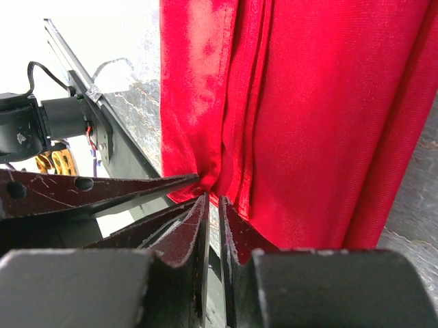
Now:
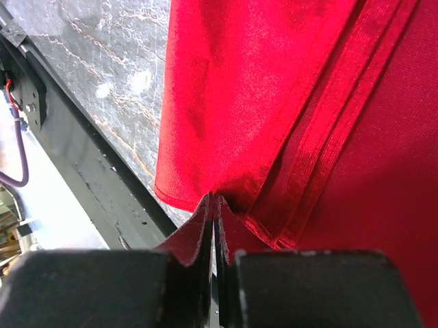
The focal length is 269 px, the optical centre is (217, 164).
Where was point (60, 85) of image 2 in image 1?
[122, 127]
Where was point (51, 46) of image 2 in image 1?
[116, 99]
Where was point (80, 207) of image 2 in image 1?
hidden
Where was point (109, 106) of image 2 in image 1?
[152, 139]
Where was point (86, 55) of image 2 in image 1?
[137, 102]
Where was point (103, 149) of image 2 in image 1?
[150, 174]
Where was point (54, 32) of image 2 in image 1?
[117, 89]
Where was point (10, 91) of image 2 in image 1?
[90, 136]
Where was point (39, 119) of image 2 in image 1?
[108, 154]
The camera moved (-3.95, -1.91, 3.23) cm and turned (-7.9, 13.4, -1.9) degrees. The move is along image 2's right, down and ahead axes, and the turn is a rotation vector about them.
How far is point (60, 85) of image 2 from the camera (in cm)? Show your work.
Match in image 1: (122, 127)
Lens distortion: small
Without the rotation = (122, 127) rotated by (7.9, -13.4, 1.9) degrees = (41, 76)
Disparity in x = 41 − 60 = -19 px
Pixels from centre = 41 − 217 = -176 px
Depth = (focal length × move right − pixels from centre × move ahead) / disparity = (269 × (-3.95) − (-176) × 3.23) / (-19) = (-1062.55 − (-568.48)) / (-19) = -494.07 / (-19) = 26.0 cm
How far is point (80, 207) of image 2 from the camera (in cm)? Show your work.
Match in image 1: hidden, so can't triangulate
Depth ≈ 33.6 cm
